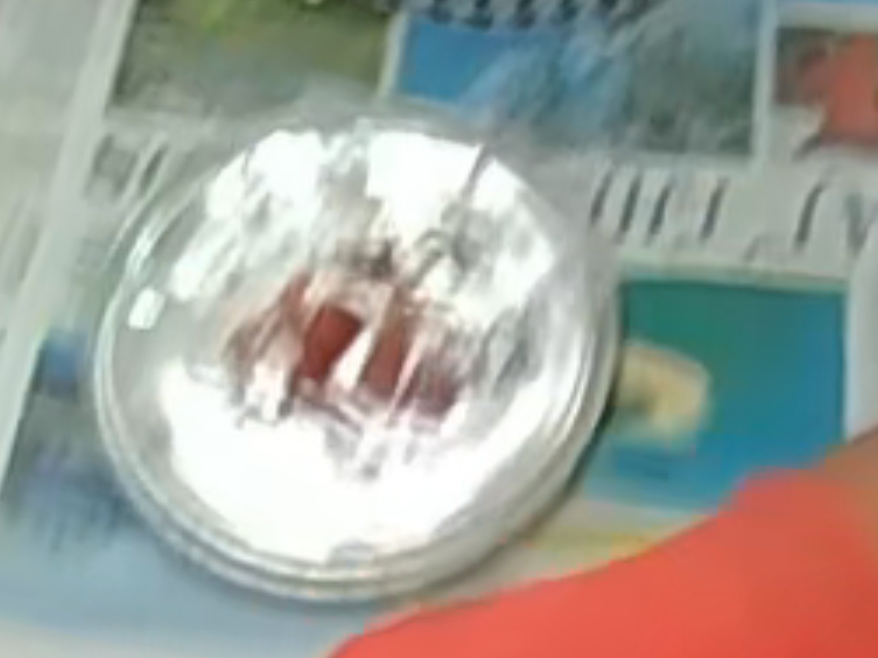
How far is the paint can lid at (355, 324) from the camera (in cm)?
58.5
